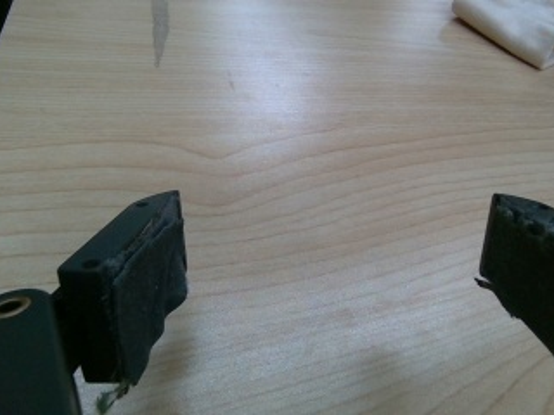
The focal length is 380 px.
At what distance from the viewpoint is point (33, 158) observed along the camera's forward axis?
14.2 centimetres

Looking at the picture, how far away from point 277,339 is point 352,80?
5.92 inches

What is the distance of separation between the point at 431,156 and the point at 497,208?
9.5 cm

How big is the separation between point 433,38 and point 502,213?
0.709 ft

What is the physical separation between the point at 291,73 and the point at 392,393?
0.16 m

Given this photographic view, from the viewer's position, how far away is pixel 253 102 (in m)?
0.18

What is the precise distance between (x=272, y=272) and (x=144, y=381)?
4.9 cm

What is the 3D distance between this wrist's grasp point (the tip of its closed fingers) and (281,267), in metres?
0.02

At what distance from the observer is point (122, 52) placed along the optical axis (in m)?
0.19

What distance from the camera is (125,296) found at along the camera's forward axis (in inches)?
2.67

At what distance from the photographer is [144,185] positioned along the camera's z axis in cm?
14.1

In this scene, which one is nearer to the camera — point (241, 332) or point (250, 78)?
point (241, 332)

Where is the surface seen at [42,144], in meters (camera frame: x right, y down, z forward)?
(-0.088, -0.024, 0.146)

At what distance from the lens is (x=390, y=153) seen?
0.17 m

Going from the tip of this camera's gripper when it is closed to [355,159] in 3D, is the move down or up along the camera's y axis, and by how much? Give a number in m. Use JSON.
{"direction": "up", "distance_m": 0.029}

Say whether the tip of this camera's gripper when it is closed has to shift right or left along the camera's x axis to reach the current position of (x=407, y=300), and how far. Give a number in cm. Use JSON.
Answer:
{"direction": "right", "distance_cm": 2.9}

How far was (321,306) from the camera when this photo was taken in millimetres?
121

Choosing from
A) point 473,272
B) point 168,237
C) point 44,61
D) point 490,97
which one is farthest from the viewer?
point 490,97

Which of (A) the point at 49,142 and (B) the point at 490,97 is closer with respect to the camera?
(A) the point at 49,142

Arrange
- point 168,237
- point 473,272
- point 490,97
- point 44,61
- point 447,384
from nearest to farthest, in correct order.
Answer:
point 168,237 → point 447,384 → point 473,272 → point 44,61 → point 490,97

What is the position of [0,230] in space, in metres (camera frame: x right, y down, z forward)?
(-0.087, 0.007, 0.122)

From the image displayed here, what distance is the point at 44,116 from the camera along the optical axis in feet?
0.51

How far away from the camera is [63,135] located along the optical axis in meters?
0.15

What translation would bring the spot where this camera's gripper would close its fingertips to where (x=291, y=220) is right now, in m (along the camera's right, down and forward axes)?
(-0.010, -0.003, 0.028)

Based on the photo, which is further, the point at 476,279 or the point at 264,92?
the point at 264,92

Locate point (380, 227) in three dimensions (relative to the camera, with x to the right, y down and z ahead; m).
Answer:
(0.040, 0.008, 0.144)

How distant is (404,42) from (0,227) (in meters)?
0.24
